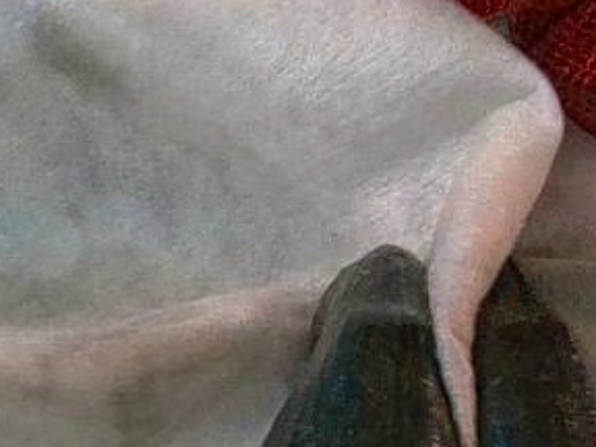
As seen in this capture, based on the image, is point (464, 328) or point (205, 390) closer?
point (464, 328)

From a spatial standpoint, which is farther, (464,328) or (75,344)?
(75,344)

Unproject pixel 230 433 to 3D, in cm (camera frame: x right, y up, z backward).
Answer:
(-0.8, -2.4, -9.7)

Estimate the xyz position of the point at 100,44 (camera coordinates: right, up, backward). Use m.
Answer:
(-0.026, 0.024, -0.115)

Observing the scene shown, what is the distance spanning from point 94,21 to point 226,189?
29 mm

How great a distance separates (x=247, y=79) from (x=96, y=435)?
1.86 inches

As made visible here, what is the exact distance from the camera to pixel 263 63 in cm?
10.9

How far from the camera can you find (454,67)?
101 mm

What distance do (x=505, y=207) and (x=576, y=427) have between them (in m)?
0.028

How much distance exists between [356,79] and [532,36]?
0.077ft

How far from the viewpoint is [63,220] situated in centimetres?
11.4

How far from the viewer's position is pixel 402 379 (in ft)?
0.219

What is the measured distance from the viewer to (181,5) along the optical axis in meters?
0.113

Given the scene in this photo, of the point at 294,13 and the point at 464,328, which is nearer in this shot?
the point at 464,328

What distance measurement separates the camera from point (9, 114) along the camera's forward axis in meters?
0.119

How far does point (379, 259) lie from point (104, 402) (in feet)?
0.122

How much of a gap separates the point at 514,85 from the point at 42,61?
0.064 m

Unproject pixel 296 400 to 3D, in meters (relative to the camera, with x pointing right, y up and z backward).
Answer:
(0.000, -0.015, -0.071)

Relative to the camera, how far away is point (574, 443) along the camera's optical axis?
0.062 meters

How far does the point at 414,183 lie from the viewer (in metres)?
0.102

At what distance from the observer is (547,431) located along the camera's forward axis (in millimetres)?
63
